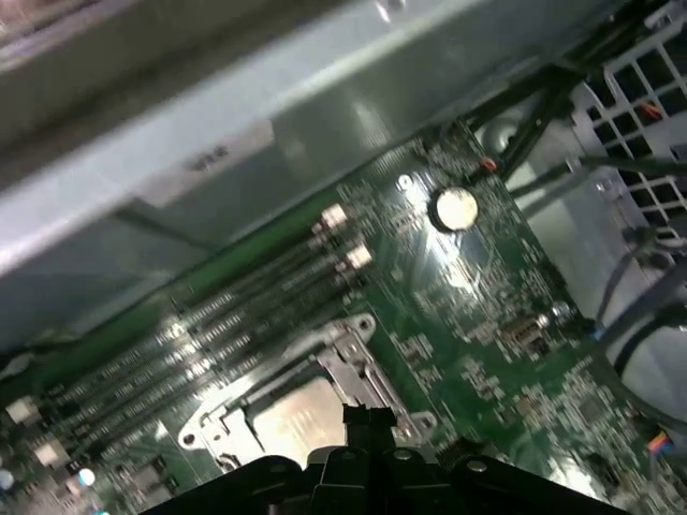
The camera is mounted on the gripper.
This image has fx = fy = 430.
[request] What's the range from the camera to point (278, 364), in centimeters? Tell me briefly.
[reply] Looks like 19.5 centimeters.
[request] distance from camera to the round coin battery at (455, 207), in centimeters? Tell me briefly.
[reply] 20.4 centimeters from the camera.
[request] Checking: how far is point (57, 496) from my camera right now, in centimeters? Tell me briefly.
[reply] 18.4 centimeters, roughly.
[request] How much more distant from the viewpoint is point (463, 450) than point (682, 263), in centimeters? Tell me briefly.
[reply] 4.9 centimeters.
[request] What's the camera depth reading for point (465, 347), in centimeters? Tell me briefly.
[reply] 20.9 centimeters, roughly.
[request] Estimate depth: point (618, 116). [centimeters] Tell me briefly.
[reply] The camera is 20.9 centimeters from point (618, 116).
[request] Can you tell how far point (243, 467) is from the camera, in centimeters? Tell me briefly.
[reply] That's 11.0 centimeters.
